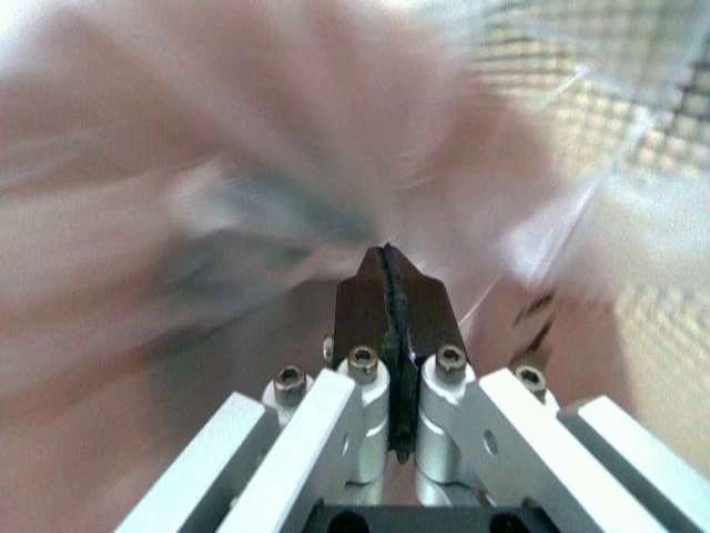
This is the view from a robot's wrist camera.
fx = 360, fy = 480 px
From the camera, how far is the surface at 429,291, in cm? 11.3 cm
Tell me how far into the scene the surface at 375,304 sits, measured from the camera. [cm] 10.6 cm
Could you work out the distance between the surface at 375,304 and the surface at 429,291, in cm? 1.9 cm
